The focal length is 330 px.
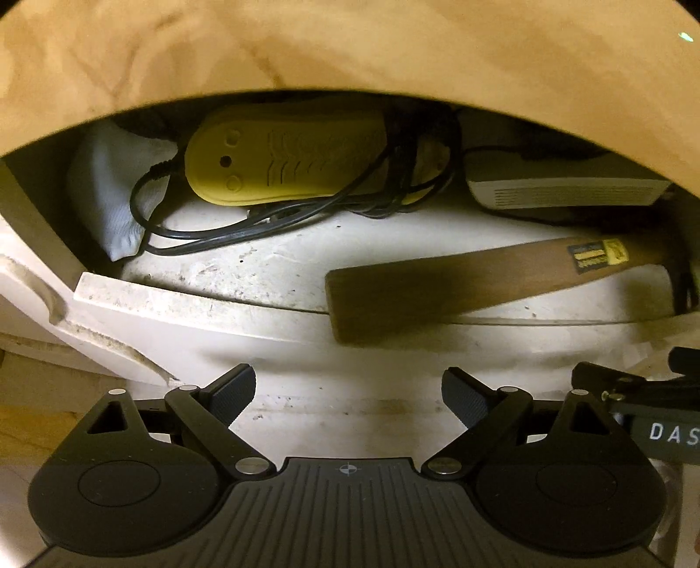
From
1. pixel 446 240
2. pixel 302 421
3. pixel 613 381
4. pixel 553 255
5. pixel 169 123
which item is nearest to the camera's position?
pixel 613 381

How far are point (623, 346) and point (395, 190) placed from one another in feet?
0.573

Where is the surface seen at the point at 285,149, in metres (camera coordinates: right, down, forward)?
(-0.029, -0.067, 0.137)

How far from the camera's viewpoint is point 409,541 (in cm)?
4.1

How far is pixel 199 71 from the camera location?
0.136 feet

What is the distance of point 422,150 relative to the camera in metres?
0.152

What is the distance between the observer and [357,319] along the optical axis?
5.20 inches

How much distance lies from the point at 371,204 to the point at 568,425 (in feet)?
0.444

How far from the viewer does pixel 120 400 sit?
7.6 cm

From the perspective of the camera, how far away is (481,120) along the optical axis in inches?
6.05

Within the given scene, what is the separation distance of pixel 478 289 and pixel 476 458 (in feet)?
0.311

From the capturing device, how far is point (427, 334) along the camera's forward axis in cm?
14.6

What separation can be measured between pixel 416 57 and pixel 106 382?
1.399ft

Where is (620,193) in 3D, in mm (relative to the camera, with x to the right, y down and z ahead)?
(172, -64, 145)

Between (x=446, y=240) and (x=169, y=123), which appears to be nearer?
(x=169, y=123)

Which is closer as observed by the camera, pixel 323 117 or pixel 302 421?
pixel 323 117

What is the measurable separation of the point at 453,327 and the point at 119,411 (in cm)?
14.3

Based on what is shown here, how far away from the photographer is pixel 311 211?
0.156 meters

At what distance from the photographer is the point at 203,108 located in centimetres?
13.0

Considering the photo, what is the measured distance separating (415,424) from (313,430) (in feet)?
0.337

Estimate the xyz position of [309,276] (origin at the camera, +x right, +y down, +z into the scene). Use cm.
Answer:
(-1.9, -0.9, 16.3)

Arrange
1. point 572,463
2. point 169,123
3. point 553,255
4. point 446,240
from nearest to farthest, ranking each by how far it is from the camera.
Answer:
point 572,463, point 169,123, point 553,255, point 446,240

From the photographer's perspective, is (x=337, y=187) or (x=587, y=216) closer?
(x=337, y=187)
